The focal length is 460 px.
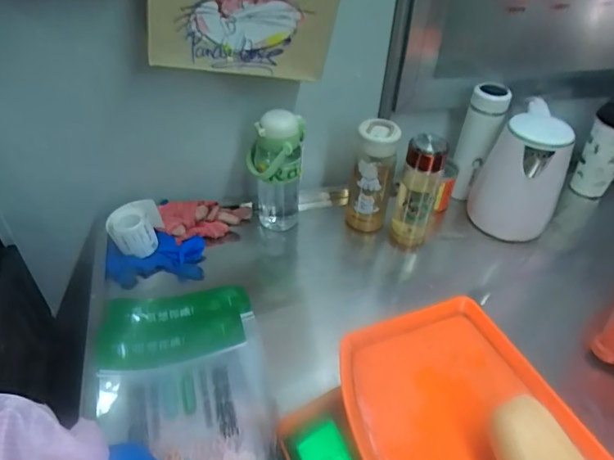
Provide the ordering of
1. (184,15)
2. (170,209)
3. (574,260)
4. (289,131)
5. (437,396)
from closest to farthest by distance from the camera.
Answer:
(437,396), (184,15), (289,131), (170,209), (574,260)

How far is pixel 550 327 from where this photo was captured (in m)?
1.522

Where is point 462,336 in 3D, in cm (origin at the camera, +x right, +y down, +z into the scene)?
(18.8, 13.0, 55.8)

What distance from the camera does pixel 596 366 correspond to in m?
0.683

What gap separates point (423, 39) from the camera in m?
0.779

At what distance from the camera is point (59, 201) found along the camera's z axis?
867 mm

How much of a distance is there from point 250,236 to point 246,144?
0.561ft

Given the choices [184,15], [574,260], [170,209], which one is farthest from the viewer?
[574,260]

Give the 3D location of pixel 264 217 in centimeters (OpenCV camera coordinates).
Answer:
(-8.3, -2.4, 88.6)

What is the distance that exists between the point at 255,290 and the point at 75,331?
37.2cm

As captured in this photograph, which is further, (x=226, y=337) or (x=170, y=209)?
(x=170, y=209)

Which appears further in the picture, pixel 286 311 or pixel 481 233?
pixel 286 311

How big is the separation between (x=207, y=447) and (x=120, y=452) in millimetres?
101

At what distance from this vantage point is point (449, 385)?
1.694ft

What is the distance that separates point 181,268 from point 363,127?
1.252 ft

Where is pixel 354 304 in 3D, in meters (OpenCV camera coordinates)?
(0.107, 0.166, 1.030)

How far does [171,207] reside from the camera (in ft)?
2.750

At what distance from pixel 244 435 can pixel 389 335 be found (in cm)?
21.5

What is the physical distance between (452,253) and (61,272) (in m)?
0.785

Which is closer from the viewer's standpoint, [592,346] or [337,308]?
[592,346]

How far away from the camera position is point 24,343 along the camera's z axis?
0.812 m

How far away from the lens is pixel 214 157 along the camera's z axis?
884mm

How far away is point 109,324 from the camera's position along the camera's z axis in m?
0.675
